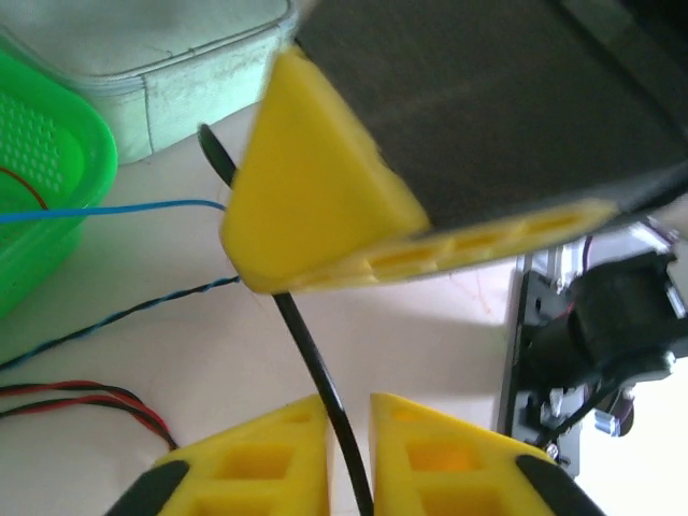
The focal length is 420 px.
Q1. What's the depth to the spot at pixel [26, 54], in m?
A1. 0.295 m.

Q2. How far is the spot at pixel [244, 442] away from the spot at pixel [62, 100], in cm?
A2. 29.5 cm.

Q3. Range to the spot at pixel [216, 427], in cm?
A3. 29.5 cm.

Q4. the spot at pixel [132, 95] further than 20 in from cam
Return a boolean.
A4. False

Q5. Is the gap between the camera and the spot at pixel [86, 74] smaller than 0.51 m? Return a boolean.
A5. True

